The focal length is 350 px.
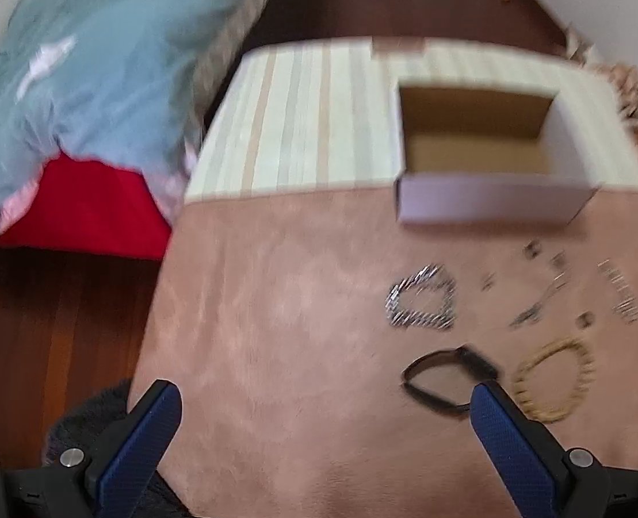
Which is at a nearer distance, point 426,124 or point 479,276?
point 479,276

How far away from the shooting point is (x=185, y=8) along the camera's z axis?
0.397 metres

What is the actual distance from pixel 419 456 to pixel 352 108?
35.9 cm

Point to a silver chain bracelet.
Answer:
(421, 299)

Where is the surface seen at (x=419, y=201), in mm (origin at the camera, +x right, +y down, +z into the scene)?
(77, -45, 262)

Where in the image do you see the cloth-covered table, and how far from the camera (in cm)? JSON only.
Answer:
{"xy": [275, 304], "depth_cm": 30.2}

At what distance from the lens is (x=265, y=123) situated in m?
0.395

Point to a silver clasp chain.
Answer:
(619, 288)

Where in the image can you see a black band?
(447,379)

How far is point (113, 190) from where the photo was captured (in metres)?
0.471

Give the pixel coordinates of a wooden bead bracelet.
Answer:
(554, 379)

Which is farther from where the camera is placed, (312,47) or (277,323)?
(312,47)

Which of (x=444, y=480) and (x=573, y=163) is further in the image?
(x=573, y=163)

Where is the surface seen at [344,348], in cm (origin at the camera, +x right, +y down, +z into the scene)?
(2.1, 7.2, 27.6)

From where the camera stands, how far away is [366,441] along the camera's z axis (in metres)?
0.243

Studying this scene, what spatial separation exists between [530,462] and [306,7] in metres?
1.748

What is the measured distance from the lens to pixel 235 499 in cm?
23.8

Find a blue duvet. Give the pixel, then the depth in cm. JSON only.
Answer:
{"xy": [90, 80], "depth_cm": 32.6}

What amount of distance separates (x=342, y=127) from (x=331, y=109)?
0.034 m

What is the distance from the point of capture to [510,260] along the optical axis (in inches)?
10.99

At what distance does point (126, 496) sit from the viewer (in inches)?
2.53

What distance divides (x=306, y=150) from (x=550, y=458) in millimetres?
352

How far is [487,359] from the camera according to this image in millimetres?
251
